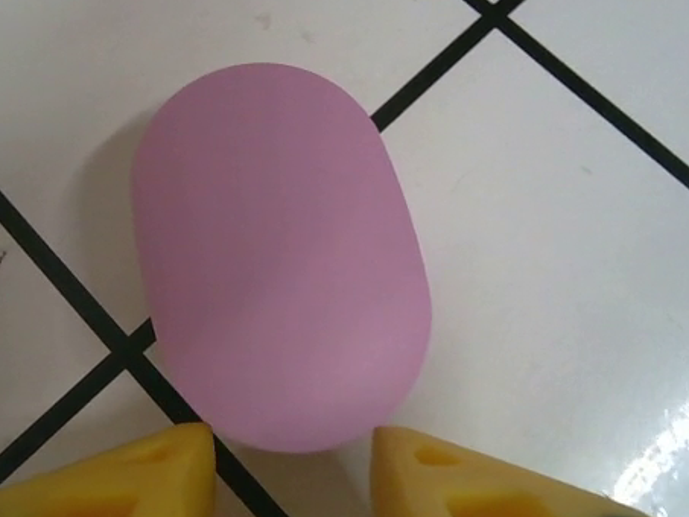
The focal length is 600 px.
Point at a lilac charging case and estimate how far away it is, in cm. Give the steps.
Pixel: (280, 254)
Edges: (240, 66), (321, 451)
Span in the image = √((321 − 240)² + (451 − 66)²) = 393 px
Real span ≈ 6.0 cm
Distance = focal length × real span ÷ span in the image = 600 × 6.0 ÷ 393 = 9.2 cm
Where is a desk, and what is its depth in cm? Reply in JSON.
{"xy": [590, 219], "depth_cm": 11.3}
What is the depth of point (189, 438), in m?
0.08
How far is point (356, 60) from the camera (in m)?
0.12
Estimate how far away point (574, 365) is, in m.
0.11
